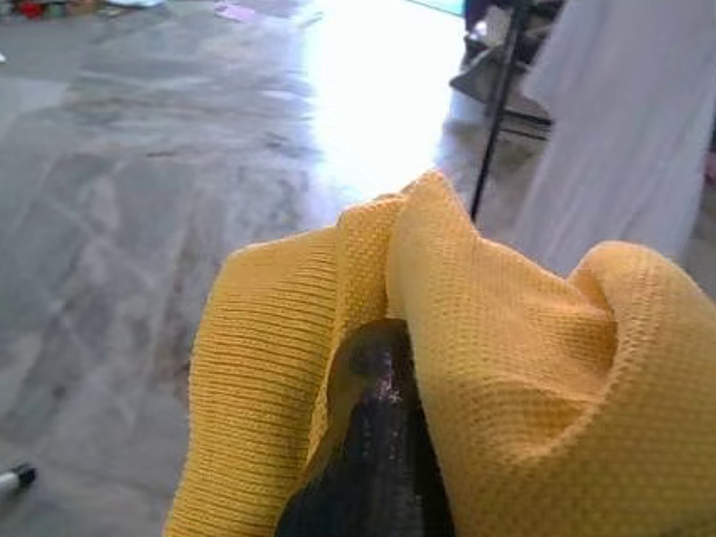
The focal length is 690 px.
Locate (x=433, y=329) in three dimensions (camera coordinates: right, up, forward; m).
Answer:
(0.008, -0.006, 0.068)

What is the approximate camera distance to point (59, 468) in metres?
0.927

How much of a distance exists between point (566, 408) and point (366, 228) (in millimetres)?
51

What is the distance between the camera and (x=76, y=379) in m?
1.043

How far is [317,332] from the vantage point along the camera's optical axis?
9.9cm

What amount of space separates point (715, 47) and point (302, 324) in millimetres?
717

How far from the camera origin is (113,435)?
97.4cm

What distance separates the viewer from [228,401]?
97 mm

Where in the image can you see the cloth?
(593, 406)

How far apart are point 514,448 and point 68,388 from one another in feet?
3.546

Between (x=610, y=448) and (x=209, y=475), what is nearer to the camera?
(x=610, y=448)

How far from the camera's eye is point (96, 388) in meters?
1.036

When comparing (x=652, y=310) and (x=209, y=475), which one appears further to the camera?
(x=209, y=475)

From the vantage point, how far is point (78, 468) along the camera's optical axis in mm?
930

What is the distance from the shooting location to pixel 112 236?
132.4cm

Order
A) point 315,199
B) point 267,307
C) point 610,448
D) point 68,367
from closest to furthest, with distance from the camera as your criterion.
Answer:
point 610,448 < point 267,307 < point 68,367 < point 315,199

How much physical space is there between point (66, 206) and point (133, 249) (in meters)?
0.193

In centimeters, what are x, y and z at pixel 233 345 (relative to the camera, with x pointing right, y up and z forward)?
(-1.8, -1.1, 10.1)
